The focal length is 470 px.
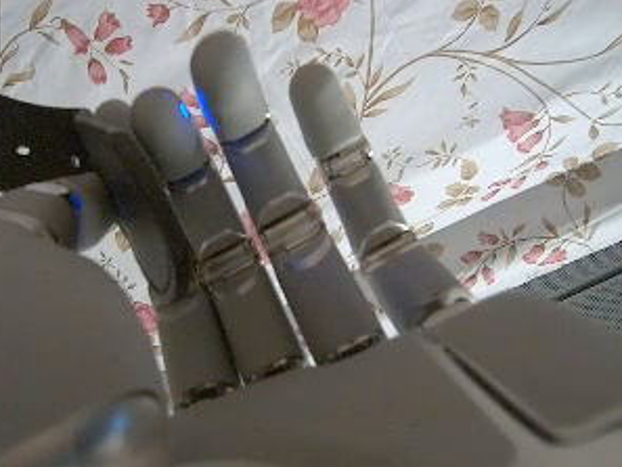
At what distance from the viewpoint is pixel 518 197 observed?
1.870ft

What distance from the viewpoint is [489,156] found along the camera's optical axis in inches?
19.70

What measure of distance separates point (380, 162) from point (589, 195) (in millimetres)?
232

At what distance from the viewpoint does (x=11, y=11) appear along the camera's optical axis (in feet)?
1.205

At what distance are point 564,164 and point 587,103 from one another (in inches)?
2.91

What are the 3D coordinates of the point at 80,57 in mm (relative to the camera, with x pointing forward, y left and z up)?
(395, 208, 146)

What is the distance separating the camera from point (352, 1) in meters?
0.412

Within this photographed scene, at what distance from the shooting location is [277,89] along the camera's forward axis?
0.438 meters

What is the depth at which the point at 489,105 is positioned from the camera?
0.475 metres

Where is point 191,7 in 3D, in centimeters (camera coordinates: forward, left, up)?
(39.2, 10.4, 17.7)

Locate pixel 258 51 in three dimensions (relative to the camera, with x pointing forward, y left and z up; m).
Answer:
(0.418, 0.050, 0.148)

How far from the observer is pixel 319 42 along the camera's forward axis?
1.393 feet

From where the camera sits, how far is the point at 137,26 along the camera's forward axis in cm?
39.1

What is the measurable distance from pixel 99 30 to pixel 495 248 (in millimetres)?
459

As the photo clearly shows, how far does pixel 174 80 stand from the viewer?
0.419m

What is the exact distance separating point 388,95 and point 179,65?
7.64 inches
